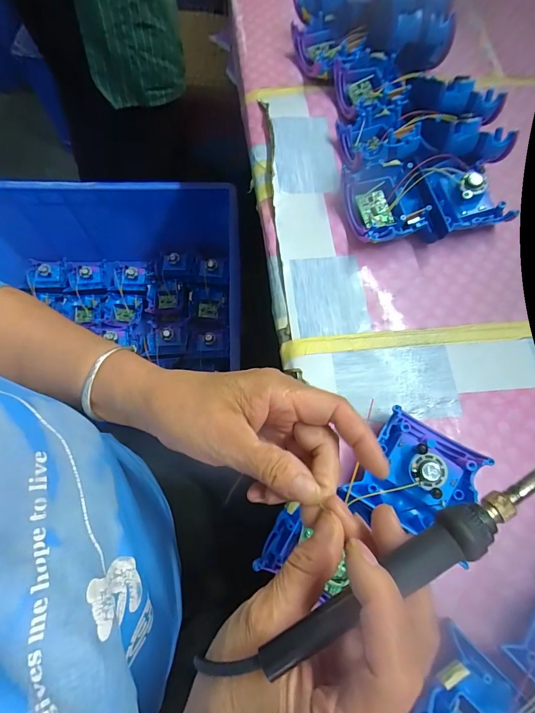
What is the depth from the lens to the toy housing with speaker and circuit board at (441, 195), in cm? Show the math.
Opposite edges: (350, 228), (519, 210)
Real span across the view: about 17.6 cm
Apparent span = sqrt((519 - 350)^2 + (228 - 210)^2) = 170 px
Focal length: about 360 px
Depth = focal length * real span / apparent span = 360 * 17.6 / 170 = 37.3 cm
